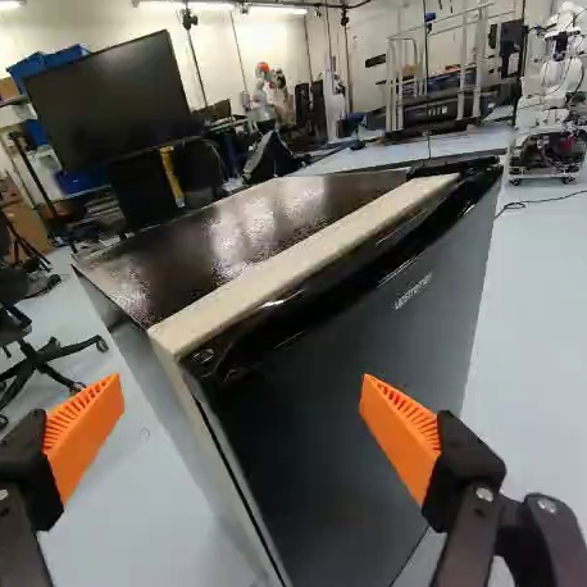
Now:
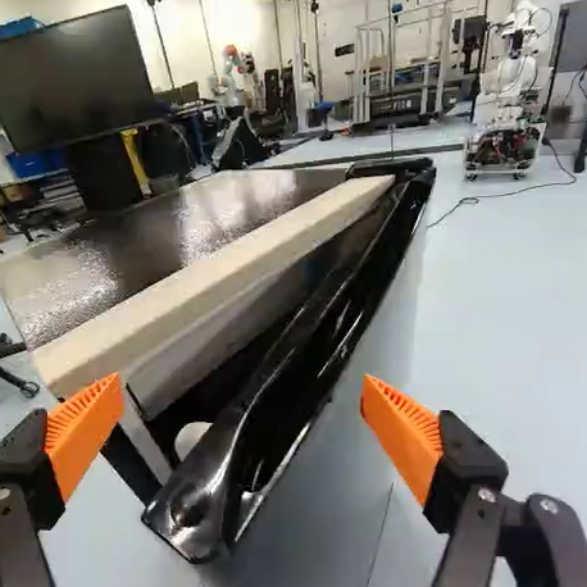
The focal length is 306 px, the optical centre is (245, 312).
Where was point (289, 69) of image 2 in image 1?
[319, 82]
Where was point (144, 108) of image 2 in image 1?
[180, 125]
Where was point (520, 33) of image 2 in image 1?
[565, 35]
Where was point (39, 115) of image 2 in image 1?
[84, 136]
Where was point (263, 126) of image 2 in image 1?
[293, 139]
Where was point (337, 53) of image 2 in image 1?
[368, 64]
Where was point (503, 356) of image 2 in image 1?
[560, 367]
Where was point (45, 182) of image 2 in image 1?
[89, 198]
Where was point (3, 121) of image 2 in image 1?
[53, 141]
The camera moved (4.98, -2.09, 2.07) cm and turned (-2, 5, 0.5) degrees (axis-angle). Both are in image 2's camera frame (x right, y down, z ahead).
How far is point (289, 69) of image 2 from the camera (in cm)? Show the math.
Match in image 1: (319, 82)
Lens distortion: small
Without the rotation = (319, 82) rotated by (2, -5, -0.5) degrees = (291, 68)
Shift in x = 291 - 289 = 2 px, too small to triangulate
Depth by eye ≈ 807.7 cm
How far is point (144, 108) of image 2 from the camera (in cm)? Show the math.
Match in image 1: (180, 125)
Lens distortion: small
Without the rotation = (180, 125) rotated by (2, -5, -0.5) degrees = (148, 106)
Shift in x = 148 - 144 = 4 px, too small to triangulate
Depth by eye ≈ 322.9 cm
